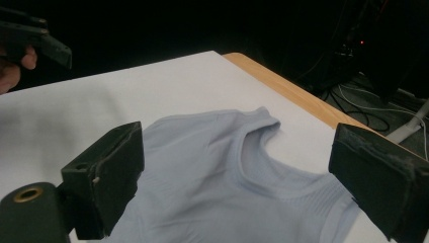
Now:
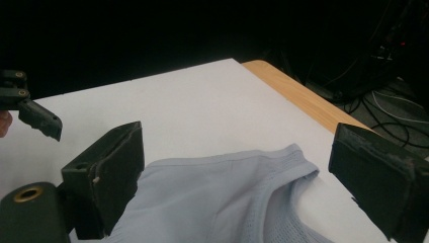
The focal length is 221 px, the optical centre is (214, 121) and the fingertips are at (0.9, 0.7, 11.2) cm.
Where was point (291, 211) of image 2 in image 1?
[261, 147]
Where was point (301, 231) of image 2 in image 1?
[268, 160]
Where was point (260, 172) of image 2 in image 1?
[237, 123]
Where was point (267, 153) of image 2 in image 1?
[243, 112]
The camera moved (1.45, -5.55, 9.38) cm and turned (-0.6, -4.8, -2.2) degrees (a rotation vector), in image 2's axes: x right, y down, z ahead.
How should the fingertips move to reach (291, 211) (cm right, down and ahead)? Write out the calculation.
Match in image 1: (261, 147)
Lens distortion: small
Without the rotation = (261, 147) rotated by (0.6, 4.8, 2.2) degrees = (280, 147)
Shift in y = 147 - 211 = -64 px
Pixels from centre = 147 - 121 = 26 px
Depth = (focal length * move down - pixels from centre * move ahead) / shift = (221 * (-5.55) - 26 * 9.38) / (-64) = (-1226.55 - 243.88) / (-64) = -1470.43 / (-64) = 23.0 cm
Right of the camera: about 8.2 cm
Down from the camera: about 9.4 cm
Offset = (right, down, depth) - fingertips = (8.2, 9.4, 23.0) - (0.9, 0.7, 11.2) = (7.3, 8.7, 11.8) cm
Would closing now pinch that exact spot? no
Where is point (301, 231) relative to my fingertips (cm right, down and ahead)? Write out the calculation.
Match in image 1: (268, 160)
Lens distortion: small
Without the rotation = (268, 160) rotated by (0.6, 4.8, 2.2) degrees = (286, 161)
Shift in y = 161 - 231 = -70 px
Pixels from centre = 161 - 121 = 40 px
Depth = (focal length * move down - pixels from centre * move ahead) / shift = (221 * (-5.55) - 40 * 9.38) / (-70) = (-1226.55 - 375.2) / (-70) = -1601.75 / (-70) = 22.9 cm
Right of the camera = (x - centre x) * depth / focal length = (301 - 214) * 22.9 / 221 = 9.0 cm
Down from the camera = (y - centre y) * depth / focal length = (231 - 121) * 22.9 / 221 = 11.4 cm
Offset = (right, down, depth) - fingertips = (9.0, 11.4, 22.9) - (0.9, 0.7, 11.2) = (8.1, 10.7, 11.7) cm
Would closing now pinch that exact spot? no
